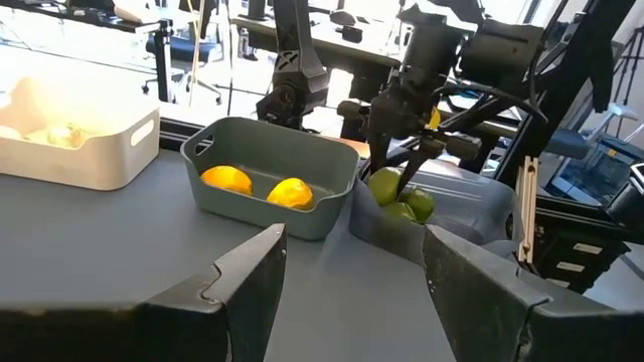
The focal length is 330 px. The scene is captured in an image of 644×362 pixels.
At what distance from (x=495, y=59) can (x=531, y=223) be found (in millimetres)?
241

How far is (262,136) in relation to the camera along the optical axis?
0.467 meters

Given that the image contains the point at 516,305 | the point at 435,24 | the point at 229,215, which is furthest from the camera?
the point at 229,215

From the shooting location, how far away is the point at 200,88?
9.153 feet

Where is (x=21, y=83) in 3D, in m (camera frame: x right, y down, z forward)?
(-0.413, -0.137, 0.441)

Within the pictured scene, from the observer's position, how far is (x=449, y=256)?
8.6cm

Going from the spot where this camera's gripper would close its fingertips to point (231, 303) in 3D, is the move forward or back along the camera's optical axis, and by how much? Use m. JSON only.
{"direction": "back", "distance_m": 0.047}

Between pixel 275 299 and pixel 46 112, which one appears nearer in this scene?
pixel 275 299

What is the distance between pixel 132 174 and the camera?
0.423 metres

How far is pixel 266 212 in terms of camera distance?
373 millimetres

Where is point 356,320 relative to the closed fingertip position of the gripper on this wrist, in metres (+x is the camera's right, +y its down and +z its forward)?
(0.021, 0.112, 0.204)

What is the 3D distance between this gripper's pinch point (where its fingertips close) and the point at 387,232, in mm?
295

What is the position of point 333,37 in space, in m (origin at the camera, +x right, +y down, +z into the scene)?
(0.022, -0.373, 0.824)

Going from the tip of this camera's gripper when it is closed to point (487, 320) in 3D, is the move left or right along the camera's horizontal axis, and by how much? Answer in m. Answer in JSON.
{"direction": "right", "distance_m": 0.025}

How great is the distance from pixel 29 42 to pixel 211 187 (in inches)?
155.79

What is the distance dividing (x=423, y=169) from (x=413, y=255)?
163 mm

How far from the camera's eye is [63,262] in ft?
1.004

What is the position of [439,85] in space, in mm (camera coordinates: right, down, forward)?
(125, -108, 356)

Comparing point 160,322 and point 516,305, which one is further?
point 516,305

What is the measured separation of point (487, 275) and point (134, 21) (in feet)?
6.548

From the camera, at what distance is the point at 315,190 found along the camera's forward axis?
478 mm

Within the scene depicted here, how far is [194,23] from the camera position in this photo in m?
2.279

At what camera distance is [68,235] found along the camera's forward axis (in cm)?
33.3

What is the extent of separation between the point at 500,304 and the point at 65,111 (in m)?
0.612

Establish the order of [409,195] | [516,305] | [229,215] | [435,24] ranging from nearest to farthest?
[516,305], [435,24], [229,215], [409,195]

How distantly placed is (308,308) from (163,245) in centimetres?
16.8

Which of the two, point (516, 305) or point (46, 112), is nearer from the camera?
point (516, 305)
